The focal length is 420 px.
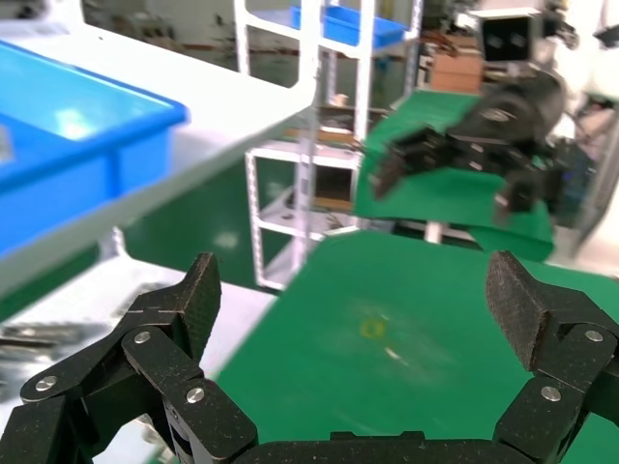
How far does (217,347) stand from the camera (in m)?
0.741

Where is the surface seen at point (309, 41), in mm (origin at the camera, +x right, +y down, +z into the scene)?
(1, -274, 605)

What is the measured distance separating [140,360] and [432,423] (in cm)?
46.4

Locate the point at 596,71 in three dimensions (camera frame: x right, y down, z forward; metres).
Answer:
(0.344, -0.193, 0.492)

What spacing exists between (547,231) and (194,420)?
1.461 metres

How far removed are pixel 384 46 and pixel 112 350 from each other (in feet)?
5.013

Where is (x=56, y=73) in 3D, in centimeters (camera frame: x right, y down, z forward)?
(-22.9, -14.3, 38.7)

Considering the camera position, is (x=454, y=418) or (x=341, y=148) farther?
(x=341, y=148)

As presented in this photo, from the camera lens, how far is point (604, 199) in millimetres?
1765

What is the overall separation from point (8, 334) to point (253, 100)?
550mm

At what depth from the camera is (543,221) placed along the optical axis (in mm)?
1310

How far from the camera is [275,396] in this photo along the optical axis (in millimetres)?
501

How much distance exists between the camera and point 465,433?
0.472 metres

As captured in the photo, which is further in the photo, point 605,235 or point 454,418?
point 605,235

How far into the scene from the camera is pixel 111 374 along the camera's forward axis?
10.3cm

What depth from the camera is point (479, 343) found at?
593mm

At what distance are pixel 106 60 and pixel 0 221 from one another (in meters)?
0.534

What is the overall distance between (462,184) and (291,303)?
94.5cm

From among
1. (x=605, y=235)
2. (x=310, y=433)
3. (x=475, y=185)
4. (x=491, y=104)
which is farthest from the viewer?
(x=605, y=235)

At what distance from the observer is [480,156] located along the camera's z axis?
330mm

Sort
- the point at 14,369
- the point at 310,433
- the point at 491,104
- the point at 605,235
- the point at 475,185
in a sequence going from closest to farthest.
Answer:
the point at 491,104 < the point at 310,433 < the point at 14,369 < the point at 475,185 < the point at 605,235

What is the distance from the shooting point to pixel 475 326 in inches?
24.58

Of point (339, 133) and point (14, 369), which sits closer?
point (14, 369)
